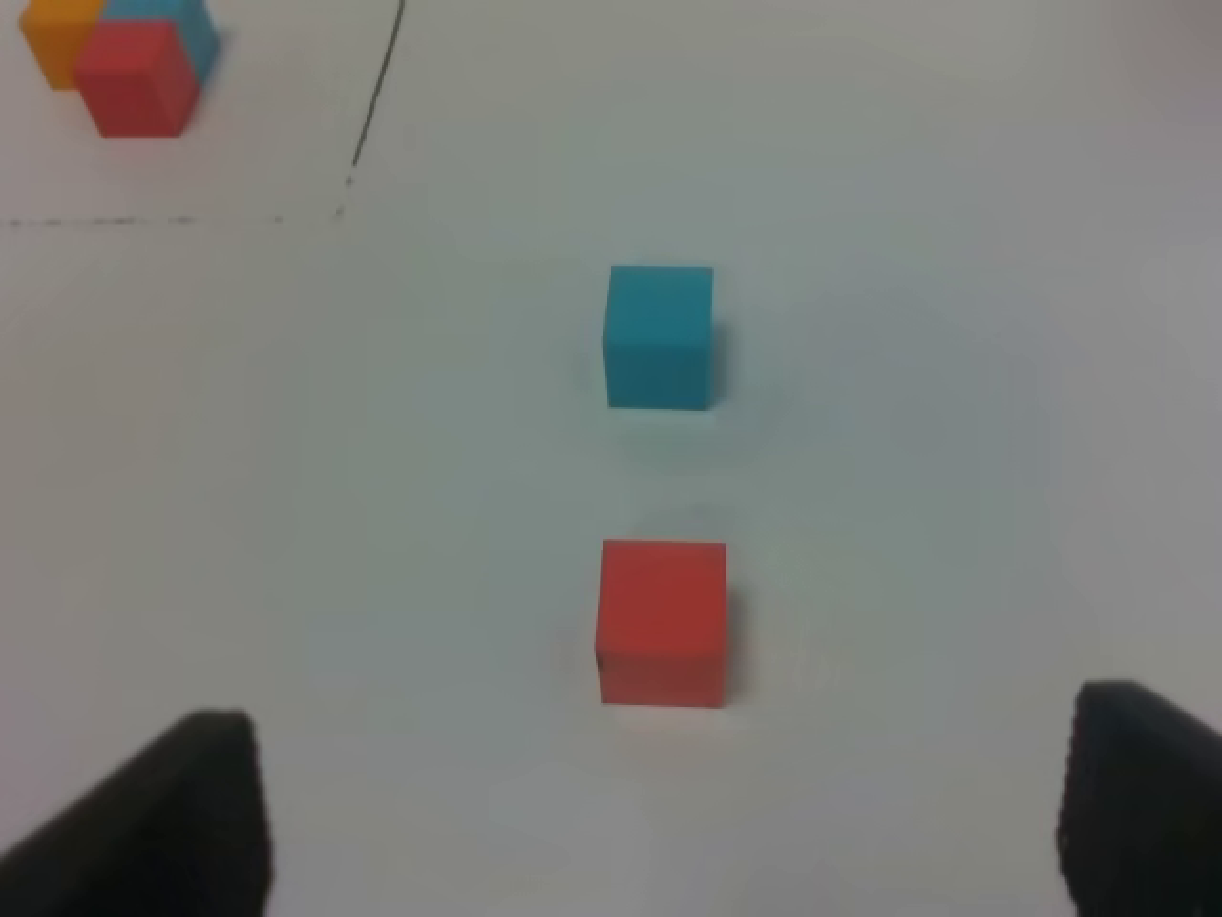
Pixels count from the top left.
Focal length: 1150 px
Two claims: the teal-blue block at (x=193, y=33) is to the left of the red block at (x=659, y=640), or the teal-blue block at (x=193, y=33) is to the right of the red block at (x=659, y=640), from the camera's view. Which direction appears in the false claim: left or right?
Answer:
right
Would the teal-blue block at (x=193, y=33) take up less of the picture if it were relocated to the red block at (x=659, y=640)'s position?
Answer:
no
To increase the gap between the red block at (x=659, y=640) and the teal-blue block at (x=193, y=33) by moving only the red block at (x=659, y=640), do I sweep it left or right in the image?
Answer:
right
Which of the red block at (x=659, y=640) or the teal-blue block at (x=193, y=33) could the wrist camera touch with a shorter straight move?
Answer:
the red block
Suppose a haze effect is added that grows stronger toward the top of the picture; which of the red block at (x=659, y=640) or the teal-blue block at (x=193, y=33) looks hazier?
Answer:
the teal-blue block
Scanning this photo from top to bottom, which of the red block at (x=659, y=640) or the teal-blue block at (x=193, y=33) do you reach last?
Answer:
the red block
